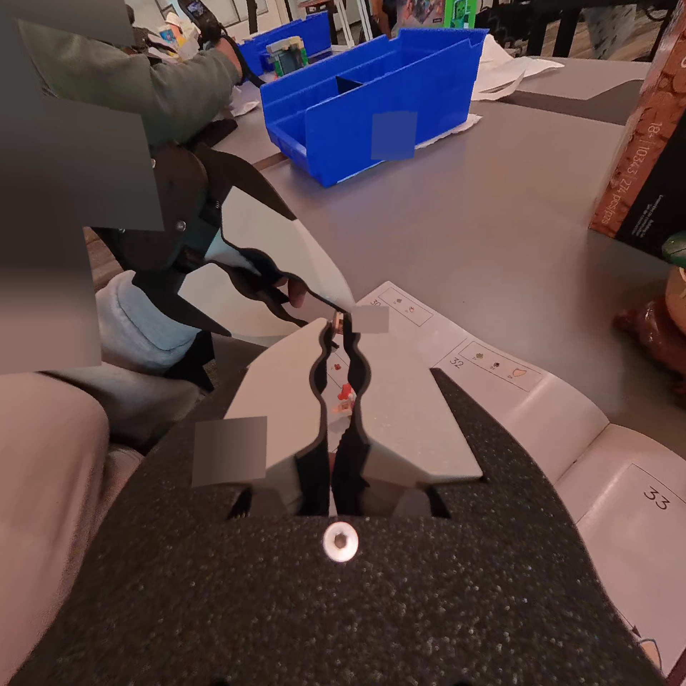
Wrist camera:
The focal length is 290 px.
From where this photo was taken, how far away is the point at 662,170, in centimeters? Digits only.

20.7

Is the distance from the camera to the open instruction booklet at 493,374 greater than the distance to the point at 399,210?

nope

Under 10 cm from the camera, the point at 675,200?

nope

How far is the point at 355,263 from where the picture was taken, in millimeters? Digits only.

320

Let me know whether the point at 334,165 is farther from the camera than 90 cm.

nope

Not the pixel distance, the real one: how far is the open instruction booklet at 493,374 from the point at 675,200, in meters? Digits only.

0.182

